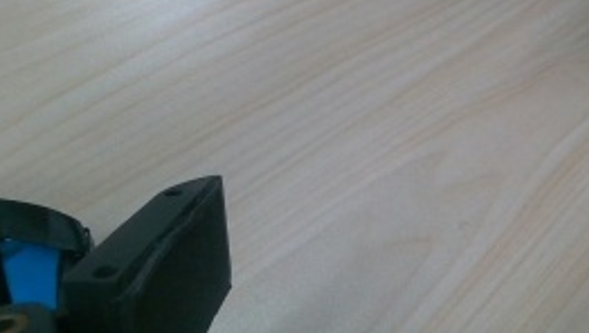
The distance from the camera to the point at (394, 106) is 19.8 centimeters.
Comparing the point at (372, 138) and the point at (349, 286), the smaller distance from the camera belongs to the point at (349, 286).
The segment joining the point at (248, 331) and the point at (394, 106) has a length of 10.4 centimeters.
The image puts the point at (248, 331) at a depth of 15.5 centimeters.
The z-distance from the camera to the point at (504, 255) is 16.6 centimeters.
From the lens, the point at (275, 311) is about 15.8 centimeters away.
